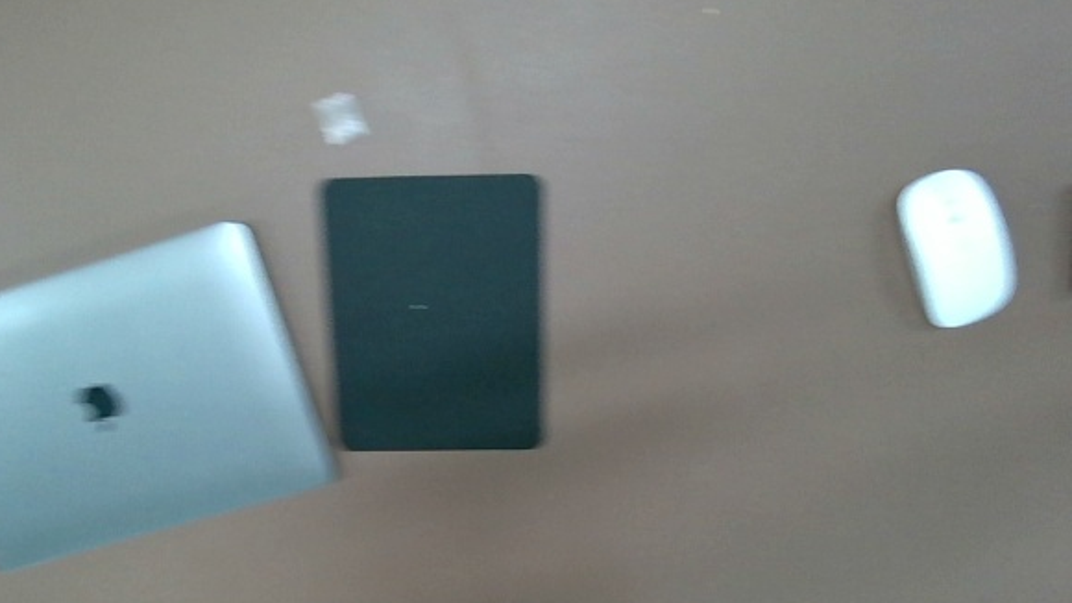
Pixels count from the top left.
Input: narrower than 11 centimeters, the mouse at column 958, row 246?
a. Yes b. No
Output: a
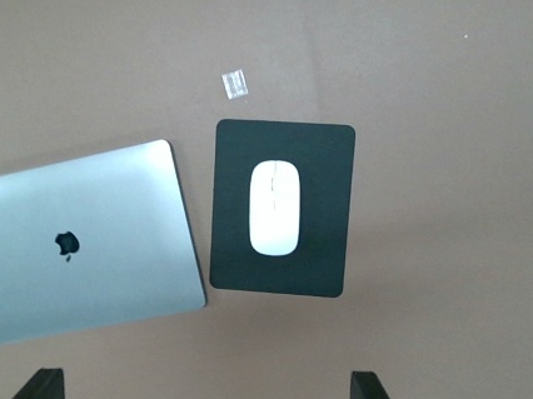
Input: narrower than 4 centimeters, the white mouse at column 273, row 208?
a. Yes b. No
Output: b
